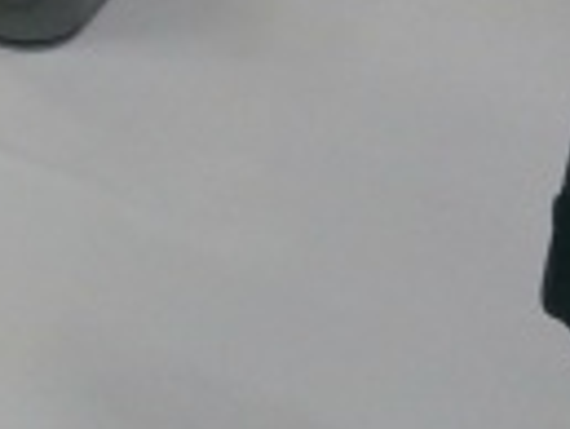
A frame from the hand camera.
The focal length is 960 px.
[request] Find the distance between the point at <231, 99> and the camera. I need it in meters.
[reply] 0.286
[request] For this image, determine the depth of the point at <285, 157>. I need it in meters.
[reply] 0.273
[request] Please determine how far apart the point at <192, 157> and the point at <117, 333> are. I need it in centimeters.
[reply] 6.4
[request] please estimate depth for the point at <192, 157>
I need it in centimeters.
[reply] 26.5
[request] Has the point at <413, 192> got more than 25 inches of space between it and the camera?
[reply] No
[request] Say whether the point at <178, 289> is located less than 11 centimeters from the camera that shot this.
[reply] No
